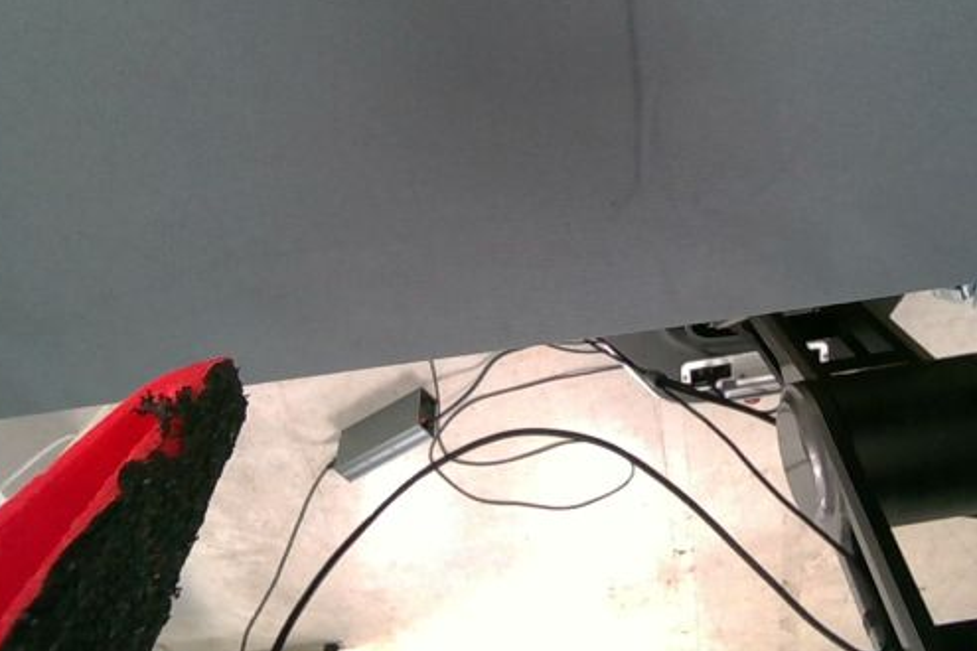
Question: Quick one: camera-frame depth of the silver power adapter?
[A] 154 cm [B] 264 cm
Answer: [A] 154 cm

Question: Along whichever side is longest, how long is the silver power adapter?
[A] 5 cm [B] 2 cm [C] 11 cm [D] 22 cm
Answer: [D] 22 cm

